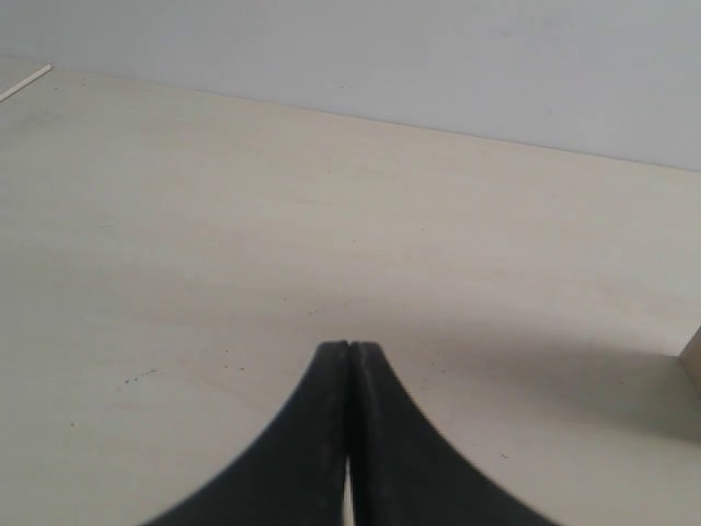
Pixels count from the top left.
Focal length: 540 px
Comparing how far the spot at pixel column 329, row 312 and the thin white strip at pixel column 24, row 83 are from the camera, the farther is the thin white strip at pixel column 24, row 83.
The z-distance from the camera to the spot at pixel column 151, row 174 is 49.6 centimetres.
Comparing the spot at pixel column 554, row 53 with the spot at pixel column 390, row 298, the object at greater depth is the spot at pixel column 554, row 53.
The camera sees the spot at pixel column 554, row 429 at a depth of 32.9 centimetres.
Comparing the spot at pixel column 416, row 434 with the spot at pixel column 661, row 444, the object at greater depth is the spot at pixel column 661, row 444.
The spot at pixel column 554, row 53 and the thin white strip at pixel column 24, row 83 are 59.4 centimetres apart.
